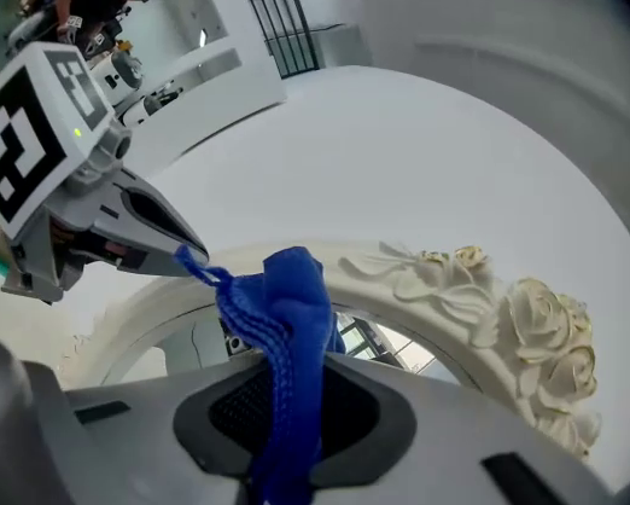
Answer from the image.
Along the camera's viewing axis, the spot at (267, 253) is 17 cm out.
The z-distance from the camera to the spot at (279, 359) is 8 cm.
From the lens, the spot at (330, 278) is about 14 cm away.
